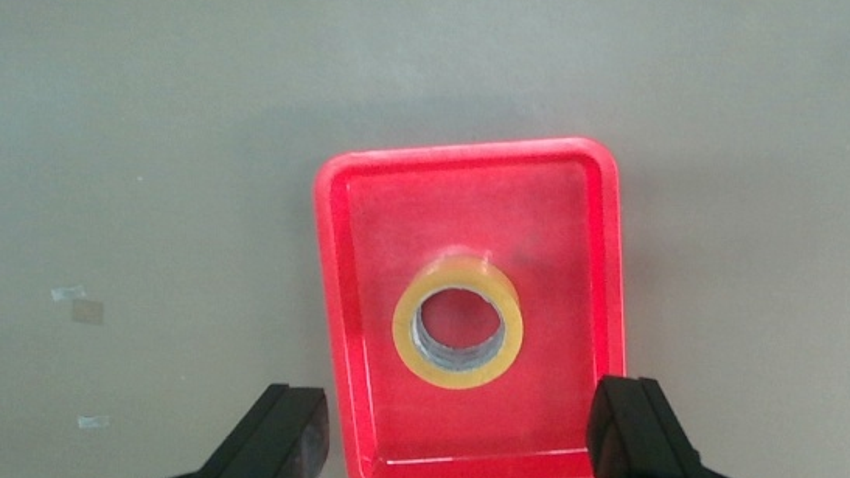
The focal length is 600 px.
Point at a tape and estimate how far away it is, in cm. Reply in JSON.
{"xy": [446, 367], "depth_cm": 53.8}
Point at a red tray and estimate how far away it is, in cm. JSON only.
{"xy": [526, 207], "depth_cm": 55.9}
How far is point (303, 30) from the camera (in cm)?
53.5
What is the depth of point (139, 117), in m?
0.547
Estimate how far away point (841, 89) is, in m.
0.542
